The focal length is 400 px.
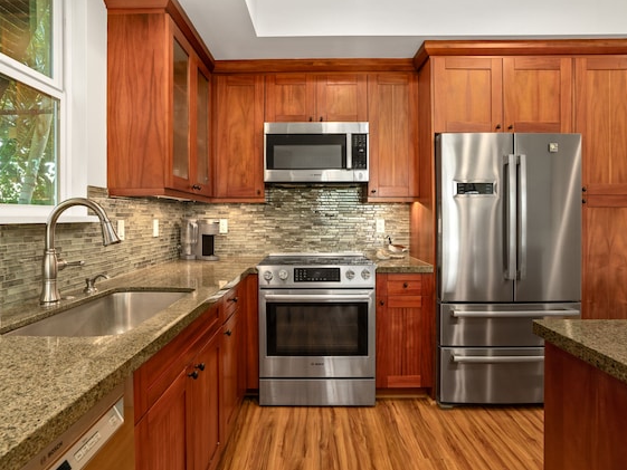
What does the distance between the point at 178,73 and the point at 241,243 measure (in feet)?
4.75

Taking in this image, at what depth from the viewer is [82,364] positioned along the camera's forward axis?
0.87m

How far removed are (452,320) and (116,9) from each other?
8.70ft

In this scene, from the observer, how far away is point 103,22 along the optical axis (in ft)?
6.80

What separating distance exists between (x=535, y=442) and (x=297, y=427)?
4.37 ft

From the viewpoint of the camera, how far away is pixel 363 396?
2.63 m

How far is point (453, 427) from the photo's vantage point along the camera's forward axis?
240cm

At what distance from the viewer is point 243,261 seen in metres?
2.89

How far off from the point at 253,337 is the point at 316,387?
531 mm

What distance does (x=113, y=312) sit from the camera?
5.91 feet

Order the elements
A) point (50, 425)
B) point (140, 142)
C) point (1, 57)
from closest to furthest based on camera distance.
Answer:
point (50, 425) → point (1, 57) → point (140, 142)

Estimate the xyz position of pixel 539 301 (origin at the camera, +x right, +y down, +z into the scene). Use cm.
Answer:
(147, 44, 261)

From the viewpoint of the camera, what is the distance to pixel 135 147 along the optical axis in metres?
2.12

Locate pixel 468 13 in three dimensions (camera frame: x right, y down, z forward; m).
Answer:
(1.01, -1.44, 2.61)

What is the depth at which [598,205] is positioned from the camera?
2.75m

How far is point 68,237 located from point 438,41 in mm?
2497

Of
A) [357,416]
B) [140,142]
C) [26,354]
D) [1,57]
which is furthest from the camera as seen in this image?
[357,416]

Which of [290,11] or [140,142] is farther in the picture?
[290,11]

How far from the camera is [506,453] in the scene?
2.12m

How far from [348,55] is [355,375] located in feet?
7.37

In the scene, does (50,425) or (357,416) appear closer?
(50,425)

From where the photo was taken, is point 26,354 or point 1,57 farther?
point 1,57

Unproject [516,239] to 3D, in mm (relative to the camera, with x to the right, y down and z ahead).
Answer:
(1295, 28, 2556)
